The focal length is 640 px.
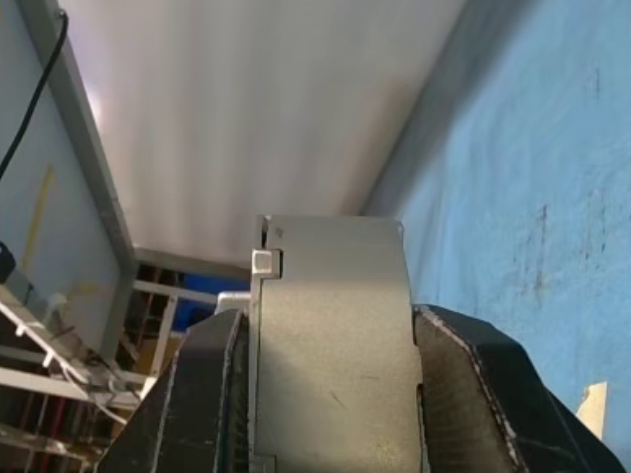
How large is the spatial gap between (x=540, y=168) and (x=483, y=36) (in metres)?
0.229

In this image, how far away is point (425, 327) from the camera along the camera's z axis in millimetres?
90

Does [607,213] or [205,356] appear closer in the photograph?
[205,356]

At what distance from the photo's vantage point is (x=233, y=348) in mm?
79

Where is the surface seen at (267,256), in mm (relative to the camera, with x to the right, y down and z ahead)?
(-8, 3, 102)

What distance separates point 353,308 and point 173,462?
0.040m

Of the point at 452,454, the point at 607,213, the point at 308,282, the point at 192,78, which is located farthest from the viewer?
the point at 192,78

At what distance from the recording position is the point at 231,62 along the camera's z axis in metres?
0.793

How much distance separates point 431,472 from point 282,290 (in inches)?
1.32

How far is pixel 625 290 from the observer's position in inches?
10.45

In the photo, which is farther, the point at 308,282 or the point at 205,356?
the point at 308,282

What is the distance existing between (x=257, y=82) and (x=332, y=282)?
0.748 meters

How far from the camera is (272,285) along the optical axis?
3.87 inches

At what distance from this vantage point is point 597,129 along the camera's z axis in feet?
1.070

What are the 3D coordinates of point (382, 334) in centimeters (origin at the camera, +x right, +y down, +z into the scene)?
(1.0, 1.4, 9.3)

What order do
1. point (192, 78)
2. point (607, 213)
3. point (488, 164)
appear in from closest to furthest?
point (607, 213) → point (488, 164) → point (192, 78)

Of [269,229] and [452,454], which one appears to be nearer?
[452,454]

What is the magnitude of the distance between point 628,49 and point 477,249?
0.175 metres

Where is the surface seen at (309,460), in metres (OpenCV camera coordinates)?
(-0.001, 0.029, 0.083)

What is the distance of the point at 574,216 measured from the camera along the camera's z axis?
327 millimetres

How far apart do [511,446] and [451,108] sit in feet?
1.984

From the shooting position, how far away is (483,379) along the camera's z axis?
0.237 feet

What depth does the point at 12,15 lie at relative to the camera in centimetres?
65.6
